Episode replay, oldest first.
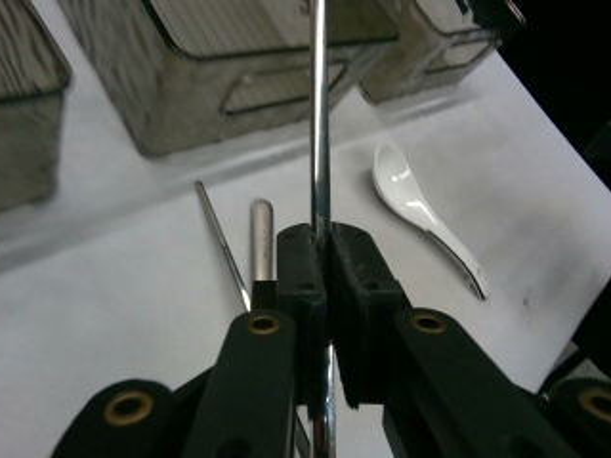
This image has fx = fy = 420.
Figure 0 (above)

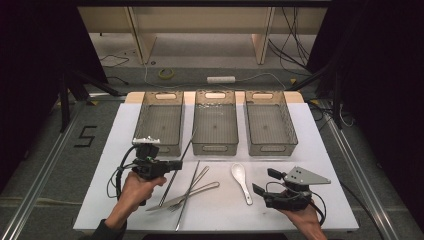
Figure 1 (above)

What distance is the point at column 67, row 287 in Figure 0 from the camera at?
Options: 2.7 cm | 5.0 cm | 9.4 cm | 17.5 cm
17.5 cm
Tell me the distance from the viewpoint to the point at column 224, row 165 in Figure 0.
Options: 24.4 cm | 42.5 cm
24.4 cm
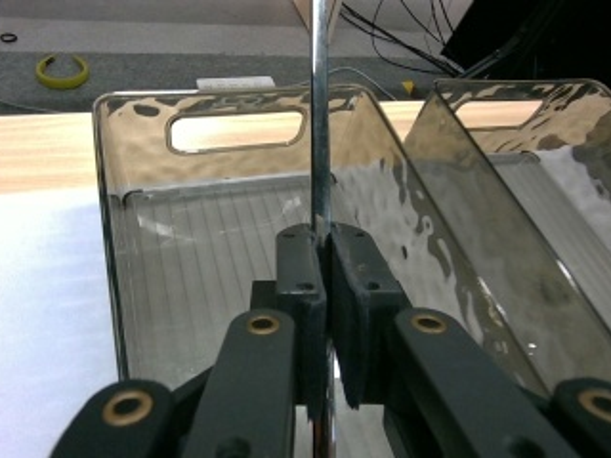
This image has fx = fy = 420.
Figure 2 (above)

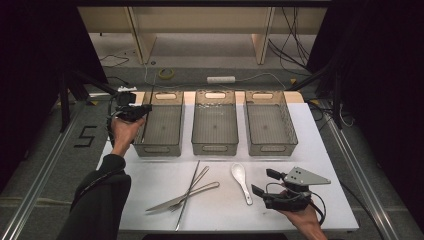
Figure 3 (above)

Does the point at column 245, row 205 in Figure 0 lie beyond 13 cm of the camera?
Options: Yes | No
Yes
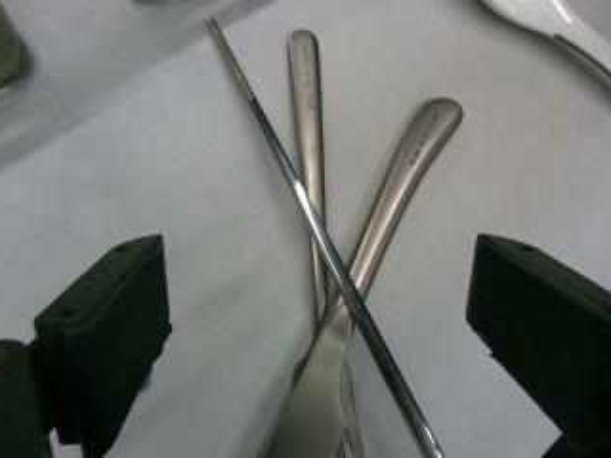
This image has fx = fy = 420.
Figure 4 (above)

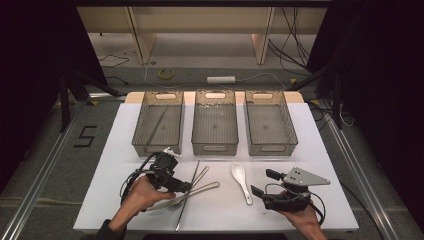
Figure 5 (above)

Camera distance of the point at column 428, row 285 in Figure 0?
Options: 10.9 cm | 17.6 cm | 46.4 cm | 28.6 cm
28.6 cm
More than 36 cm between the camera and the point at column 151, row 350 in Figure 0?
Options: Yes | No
No
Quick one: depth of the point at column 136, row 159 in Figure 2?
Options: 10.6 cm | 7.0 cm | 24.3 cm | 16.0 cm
24.3 cm
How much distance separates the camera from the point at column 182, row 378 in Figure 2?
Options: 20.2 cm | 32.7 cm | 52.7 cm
20.2 cm
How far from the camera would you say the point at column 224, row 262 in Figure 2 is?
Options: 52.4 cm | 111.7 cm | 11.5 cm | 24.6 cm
24.6 cm
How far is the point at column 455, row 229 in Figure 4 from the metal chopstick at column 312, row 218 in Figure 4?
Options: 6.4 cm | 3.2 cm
6.4 cm
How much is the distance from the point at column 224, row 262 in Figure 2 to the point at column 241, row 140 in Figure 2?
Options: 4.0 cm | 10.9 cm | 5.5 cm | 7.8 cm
7.8 cm
